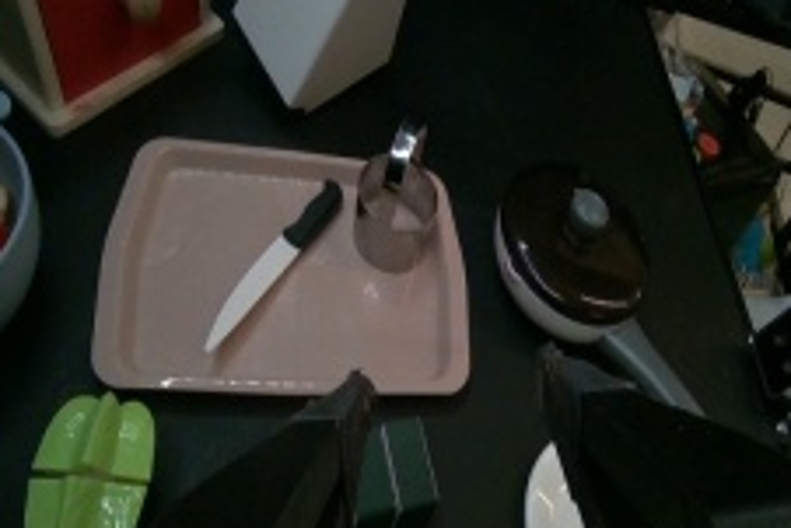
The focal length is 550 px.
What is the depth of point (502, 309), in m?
0.413
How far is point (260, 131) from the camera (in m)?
0.437
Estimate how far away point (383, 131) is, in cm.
47.3
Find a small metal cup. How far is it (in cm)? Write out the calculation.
Location: (397, 211)
Edges: (358, 197), (435, 197)
Size in pixels = 435 − 358 = 77 px
Actual size ≈ 5.4 cm
Distance = focal length × actual size ÷ size in pixels = 550 × 5.4 ÷ 77 = 38.6 cm
